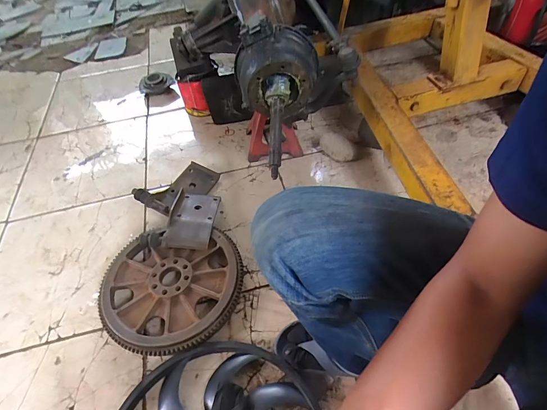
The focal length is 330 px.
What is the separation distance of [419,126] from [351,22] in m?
0.408

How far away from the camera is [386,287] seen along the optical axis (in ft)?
1.118

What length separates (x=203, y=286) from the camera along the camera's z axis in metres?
0.730

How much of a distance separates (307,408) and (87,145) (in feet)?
3.443

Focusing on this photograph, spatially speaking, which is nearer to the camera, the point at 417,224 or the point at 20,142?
the point at 417,224

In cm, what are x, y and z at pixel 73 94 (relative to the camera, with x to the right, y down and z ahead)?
(-78.9, -43.7, 129.0)

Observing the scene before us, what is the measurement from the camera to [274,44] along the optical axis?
0.652 metres

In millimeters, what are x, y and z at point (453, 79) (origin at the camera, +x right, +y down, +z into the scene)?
(485, -340, 884)

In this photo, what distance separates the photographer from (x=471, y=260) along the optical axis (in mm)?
287

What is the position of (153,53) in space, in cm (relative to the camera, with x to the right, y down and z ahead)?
(-51.8, -65.3, 141.2)

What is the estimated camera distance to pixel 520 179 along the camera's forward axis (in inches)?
9.80

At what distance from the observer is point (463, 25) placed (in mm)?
815

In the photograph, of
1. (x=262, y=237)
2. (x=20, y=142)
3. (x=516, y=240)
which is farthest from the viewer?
(x=20, y=142)

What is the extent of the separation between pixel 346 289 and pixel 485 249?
12.9 cm

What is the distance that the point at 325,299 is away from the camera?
35.3cm

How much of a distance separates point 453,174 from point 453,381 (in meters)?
0.794

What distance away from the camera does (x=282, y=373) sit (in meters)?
0.636

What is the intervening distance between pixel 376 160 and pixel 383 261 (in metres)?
0.715

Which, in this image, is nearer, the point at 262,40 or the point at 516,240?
the point at 516,240

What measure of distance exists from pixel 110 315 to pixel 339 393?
0.487 metres

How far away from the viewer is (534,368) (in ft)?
1.117

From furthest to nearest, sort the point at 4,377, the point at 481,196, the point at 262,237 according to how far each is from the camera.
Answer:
the point at 481,196 → the point at 4,377 → the point at 262,237

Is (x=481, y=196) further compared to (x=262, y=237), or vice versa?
(x=481, y=196)
